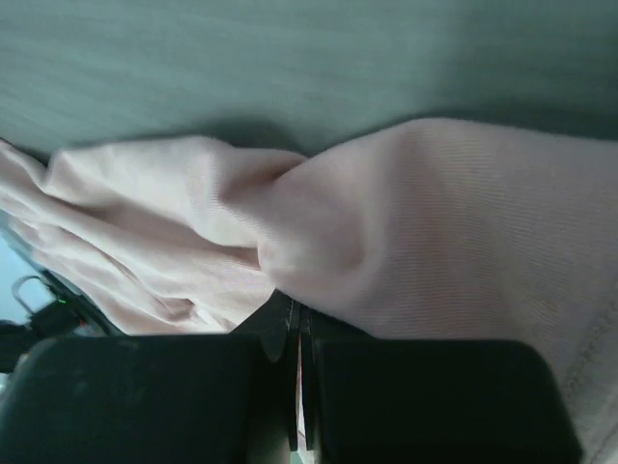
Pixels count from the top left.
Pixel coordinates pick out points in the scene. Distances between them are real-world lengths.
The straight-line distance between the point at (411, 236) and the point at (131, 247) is eighteen centimetres.
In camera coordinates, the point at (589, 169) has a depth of eight centimetres.
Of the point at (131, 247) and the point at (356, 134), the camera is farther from the point at (131, 247).
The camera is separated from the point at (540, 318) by ten centimetres.
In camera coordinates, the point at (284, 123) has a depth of twelve centimetres.
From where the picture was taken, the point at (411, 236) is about eleven centimetres away.
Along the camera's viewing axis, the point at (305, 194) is thirteen centimetres out.
